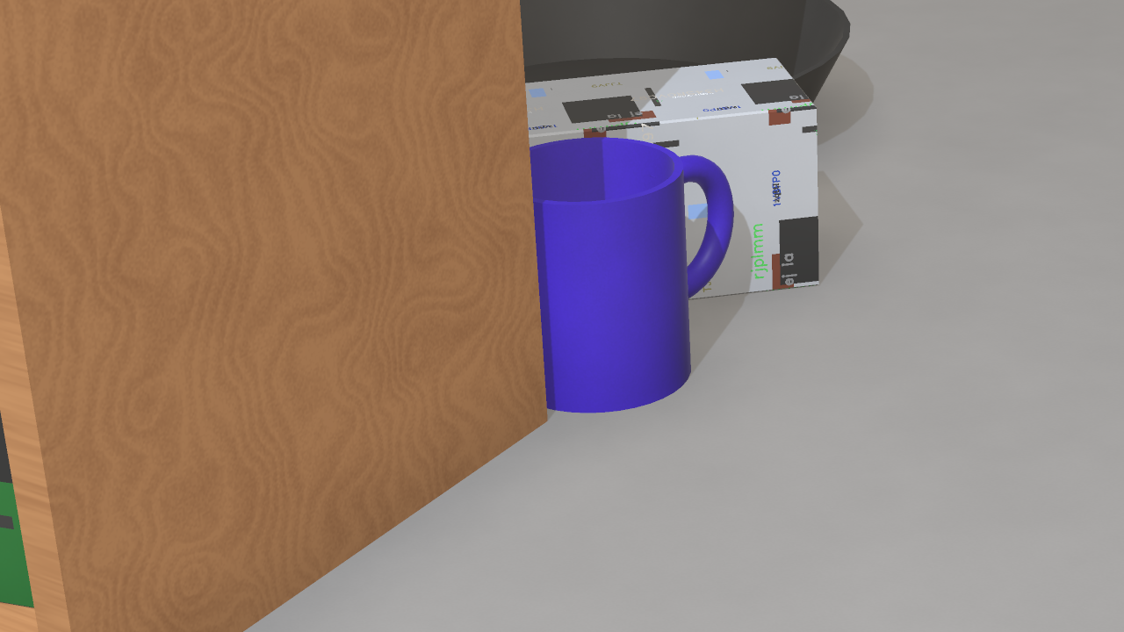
pixel [1110, 122] range from camera (mm): 1056
point-to-point distance the mug at [620, 268]–pixel [466, 29] (mm): 110
depth at pixel [21, 606] (mm): 685
depth to the mug at [620, 268] (mm): 792
distance camera to pixel [342, 109] (mm): 684
z offset pixel [1086, 333] from pixel [466, 29] (mm): 123
greater camera distance (pixel [592, 630], pixel [809, 154]): pixel [809, 154]
